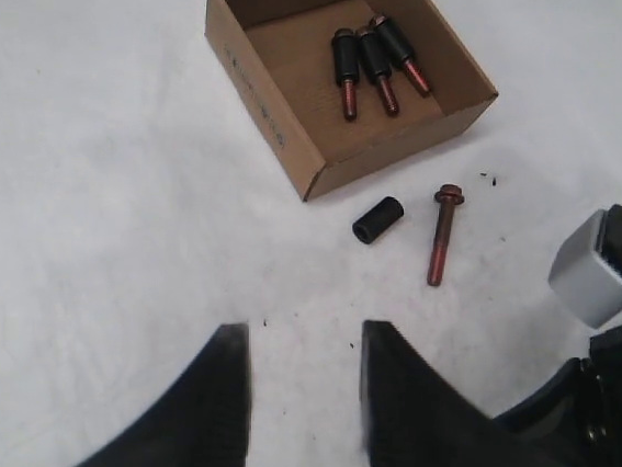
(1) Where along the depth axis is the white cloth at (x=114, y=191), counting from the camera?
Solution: Roughly 33.4 cm from the viewpoint.
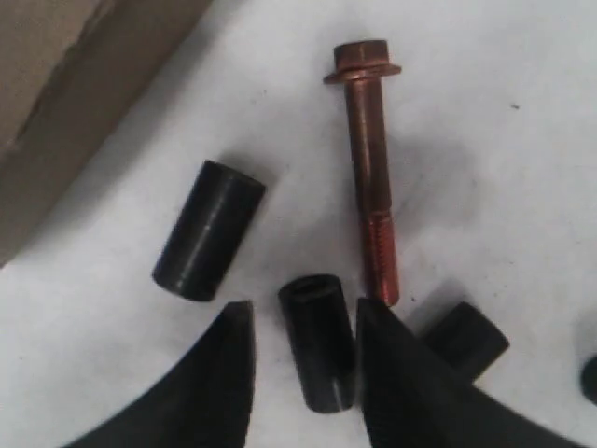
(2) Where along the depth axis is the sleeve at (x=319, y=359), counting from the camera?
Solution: Roughly 11.4 cm from the viewpoint.
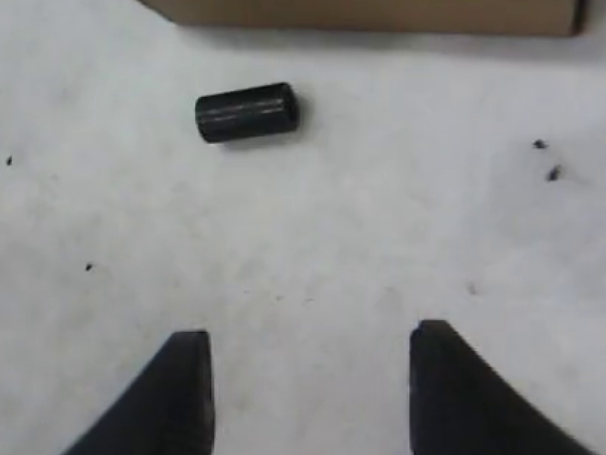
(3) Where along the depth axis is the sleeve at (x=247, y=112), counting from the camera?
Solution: Roughly 24.8 cm from the viewpoint.
